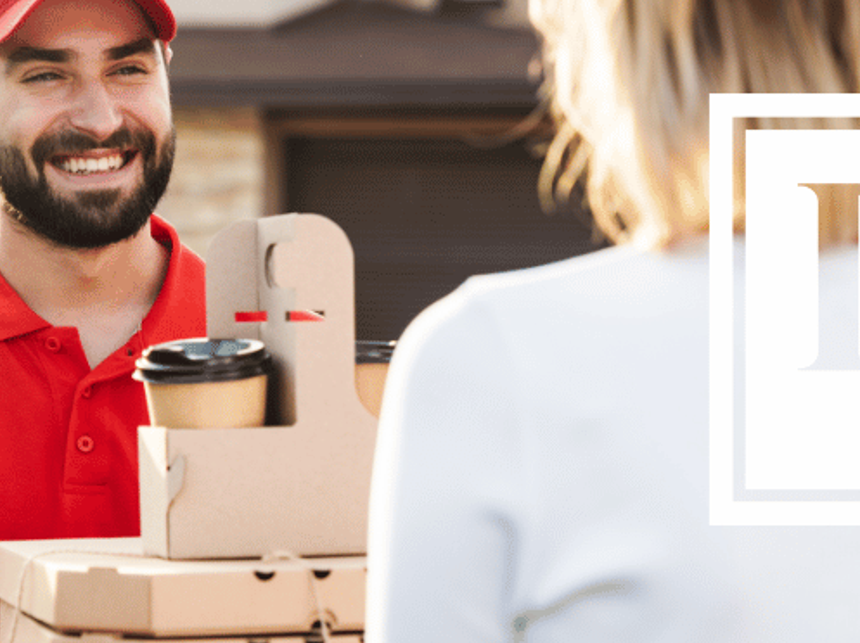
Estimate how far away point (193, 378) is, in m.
2.109
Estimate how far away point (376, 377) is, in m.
2.199
